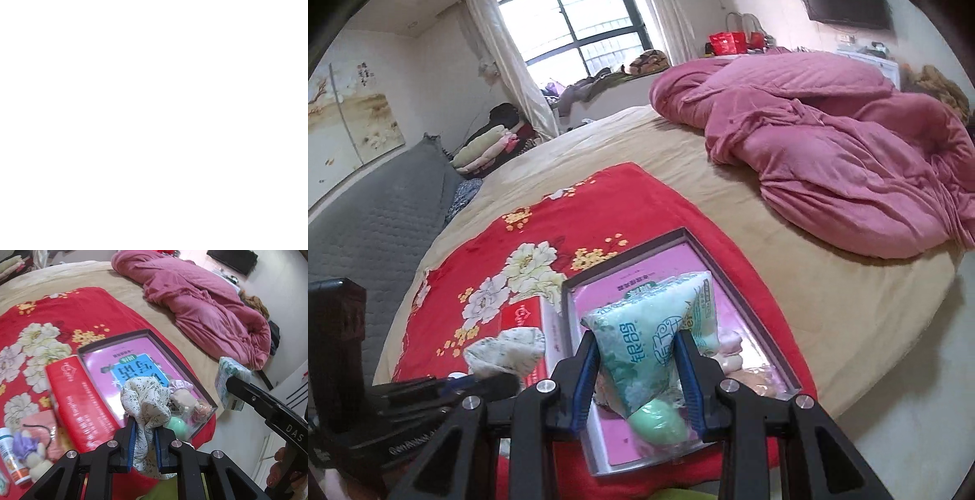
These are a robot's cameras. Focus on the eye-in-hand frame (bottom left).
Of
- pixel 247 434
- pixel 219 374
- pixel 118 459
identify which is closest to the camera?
pixel 118 459

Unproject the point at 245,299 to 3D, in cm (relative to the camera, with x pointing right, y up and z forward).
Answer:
(128.0, 106.3, 132.2)

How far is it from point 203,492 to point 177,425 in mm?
187

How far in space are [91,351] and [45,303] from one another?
0.381 meters

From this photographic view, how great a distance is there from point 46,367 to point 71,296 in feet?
1.500

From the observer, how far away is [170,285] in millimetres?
537

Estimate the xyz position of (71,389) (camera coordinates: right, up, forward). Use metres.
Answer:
(-0.119, -0.020, 0.167)

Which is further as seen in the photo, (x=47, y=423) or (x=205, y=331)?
(x=205, y=331)

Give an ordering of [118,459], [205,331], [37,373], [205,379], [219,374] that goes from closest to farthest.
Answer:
[118,459], [219,374], [37,373], [205,379], [205,331]

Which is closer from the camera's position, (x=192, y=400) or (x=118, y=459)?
(x=118, y=459)

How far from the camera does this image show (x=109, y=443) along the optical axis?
2.90 inches

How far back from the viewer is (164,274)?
58.2 centimetres

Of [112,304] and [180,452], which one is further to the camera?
[112,304]

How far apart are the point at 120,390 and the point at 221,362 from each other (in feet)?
0.682

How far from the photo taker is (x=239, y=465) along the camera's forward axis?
76.6 cm

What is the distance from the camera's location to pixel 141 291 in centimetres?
68.5

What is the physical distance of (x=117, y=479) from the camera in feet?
0.556

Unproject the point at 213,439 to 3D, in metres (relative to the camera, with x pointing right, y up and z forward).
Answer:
(0.431, -0.454, 0.817)

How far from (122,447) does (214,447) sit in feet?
3.182

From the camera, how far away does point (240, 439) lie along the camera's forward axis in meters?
0.902

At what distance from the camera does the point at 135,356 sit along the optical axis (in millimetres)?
349

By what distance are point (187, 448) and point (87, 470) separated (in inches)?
2.45

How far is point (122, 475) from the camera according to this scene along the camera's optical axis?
0.178 m
